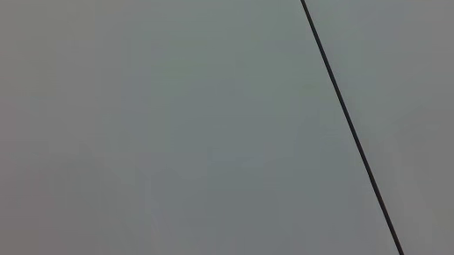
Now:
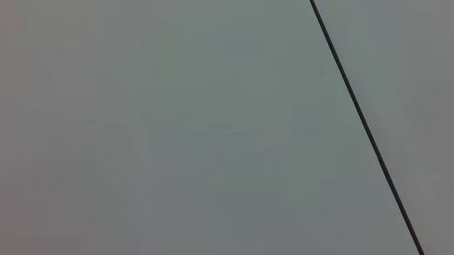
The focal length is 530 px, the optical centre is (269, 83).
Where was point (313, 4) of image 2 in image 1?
[306, 12]
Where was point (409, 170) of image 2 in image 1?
[394, 176]
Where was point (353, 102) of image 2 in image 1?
[342, 109]
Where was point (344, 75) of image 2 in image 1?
[334, 82]
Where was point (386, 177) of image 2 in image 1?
[372, 183]
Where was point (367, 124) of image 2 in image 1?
[355, 131]
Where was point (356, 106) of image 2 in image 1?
[344, 113]
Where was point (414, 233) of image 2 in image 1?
[397, 238]
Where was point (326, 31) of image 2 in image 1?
[318, 39]
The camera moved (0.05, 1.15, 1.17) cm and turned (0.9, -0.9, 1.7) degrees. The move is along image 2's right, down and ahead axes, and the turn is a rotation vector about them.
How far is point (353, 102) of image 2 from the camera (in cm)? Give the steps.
Same point in image 1: (342, 109)
Lens distortion: small
Without the rotation = (342, 109) rotated by (-0.9, 0.9, -1.7) degrees = (351, 115)
Parallax in y = 115 - 102 = 13 px
Pixels from centre = 115 - 83 = 32 px
Depth = (focal length × move down - pixels from centre × move ahead) / parallax = (530 × 1.15 - 32 × 1.17) / 13 = (609.5 - 37.44) / 13 = 572.06 / 13 = 44.0 cm
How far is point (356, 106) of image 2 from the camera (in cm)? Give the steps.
Same point in image 1: (344, 113)
Lens distortion: small
Without the rotation = (344, 113) rotated by (-0.9, 0.9, -1.7) degrees = (354, 119)
Parallax in y = 119 - 106 = 13 px
Pixels from centre = 119 - 83 = 36 px
Depth = (focal length × move down - pixels from centre × move ahead) / parallax = (530 × 1.15 - 36 × 1.17) / 13 = (609.5 - 42.12) / 13 = 567.38 / 13 = 43.6 cm
